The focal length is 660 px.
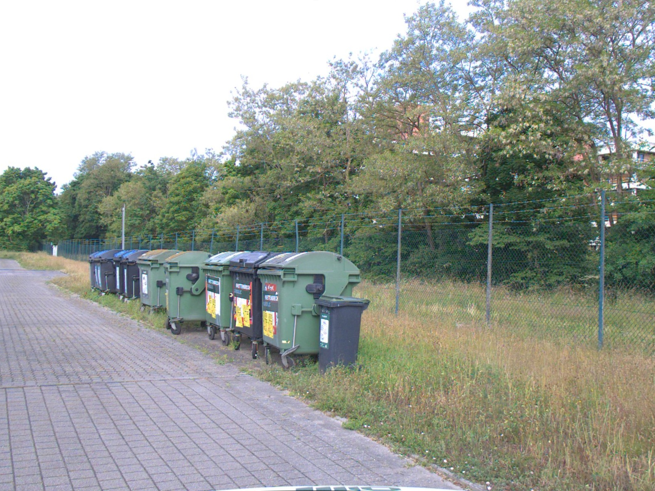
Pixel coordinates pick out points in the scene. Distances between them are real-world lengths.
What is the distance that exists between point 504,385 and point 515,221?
77.4 ft

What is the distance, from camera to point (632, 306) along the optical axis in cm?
1891

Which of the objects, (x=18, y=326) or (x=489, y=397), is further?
(x=18, y=326)

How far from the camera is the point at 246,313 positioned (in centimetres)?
959

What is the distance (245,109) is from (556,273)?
32184 mm

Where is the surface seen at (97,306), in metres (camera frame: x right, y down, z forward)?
(-6.33, 1.59, 18.05)

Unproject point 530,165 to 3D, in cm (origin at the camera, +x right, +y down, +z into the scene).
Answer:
(783, -293, 2565)

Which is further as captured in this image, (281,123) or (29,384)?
(281,123)

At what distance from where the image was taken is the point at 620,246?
2326cm

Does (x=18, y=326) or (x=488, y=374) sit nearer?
(x=488, y=374)

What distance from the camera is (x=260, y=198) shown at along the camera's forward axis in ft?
195

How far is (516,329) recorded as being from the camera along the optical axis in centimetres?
1245

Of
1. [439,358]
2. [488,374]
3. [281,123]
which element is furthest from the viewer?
[281,123]

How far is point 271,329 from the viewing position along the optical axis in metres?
8.63

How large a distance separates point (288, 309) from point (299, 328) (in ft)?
0.82

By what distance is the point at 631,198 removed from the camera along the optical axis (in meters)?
23.3

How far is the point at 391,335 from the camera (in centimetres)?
1113

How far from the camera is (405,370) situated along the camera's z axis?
7.45 metres

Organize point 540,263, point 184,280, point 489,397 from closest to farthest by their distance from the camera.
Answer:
point 489,397 → point 184,280 → point 540,263

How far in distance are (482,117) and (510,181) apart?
3.68 m

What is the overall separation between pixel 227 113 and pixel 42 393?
4735cm

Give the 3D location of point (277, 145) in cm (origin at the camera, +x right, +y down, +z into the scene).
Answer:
(-366, -706, 4857)

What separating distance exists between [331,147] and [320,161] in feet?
21.6
